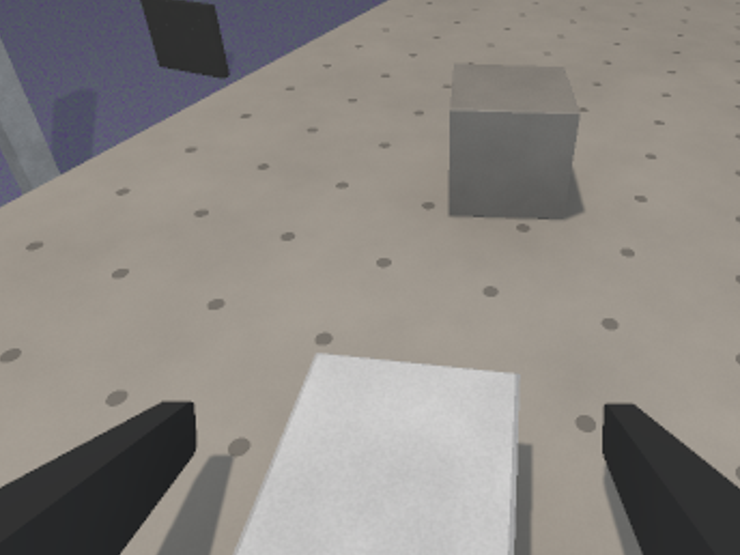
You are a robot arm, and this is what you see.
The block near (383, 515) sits 3.2 cm from the gripper's fingertips.
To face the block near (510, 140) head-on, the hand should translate 3.4 cm right and 6.9 cm up.
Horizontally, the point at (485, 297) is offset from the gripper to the right.
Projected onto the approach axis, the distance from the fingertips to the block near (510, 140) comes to 9.8 cm.
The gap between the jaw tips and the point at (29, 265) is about 16.7 cm.
